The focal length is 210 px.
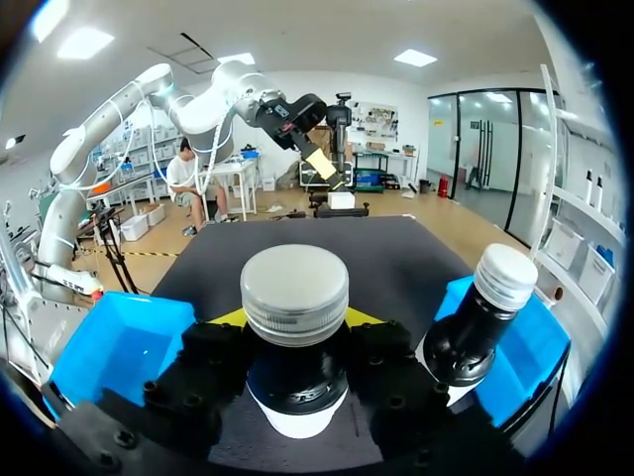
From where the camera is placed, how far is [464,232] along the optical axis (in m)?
2.25

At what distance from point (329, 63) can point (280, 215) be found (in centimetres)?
311.9

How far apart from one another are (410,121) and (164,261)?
16.893 feet

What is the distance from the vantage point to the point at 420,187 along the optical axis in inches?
153.22

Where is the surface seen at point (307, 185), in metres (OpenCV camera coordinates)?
(0.034, -0.807, 3.602)

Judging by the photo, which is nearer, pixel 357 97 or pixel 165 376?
pixel 165 376

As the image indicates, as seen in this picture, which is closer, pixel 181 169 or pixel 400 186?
pixel 181 169

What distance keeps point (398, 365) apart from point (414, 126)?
5165 millimetres

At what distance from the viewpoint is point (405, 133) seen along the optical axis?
3960 mm

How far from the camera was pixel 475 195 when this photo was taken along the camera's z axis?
284.7 centimetres

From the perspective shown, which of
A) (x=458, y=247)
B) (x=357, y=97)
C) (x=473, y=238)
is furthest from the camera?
(x=357, y=97)

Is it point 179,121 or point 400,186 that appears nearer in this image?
point 179,121

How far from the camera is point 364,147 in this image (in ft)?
13.43

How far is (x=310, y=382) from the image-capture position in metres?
0.08

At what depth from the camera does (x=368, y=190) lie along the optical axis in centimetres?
386.3

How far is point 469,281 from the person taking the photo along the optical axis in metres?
0.24

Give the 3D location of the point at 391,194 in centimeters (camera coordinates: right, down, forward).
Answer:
(161.8, -70.3, 367.2)

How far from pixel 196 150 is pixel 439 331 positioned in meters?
0.51

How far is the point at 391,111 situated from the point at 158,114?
16.861 ft

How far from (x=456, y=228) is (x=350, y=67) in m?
3.52

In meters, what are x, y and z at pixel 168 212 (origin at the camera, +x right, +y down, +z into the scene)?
(-2.310, -0.330, 2.996)

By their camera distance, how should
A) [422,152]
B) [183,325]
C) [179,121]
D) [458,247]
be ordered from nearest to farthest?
[183,325] → [179,121] → [458,247] → [422,152]

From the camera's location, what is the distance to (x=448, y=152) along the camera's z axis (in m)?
3.42
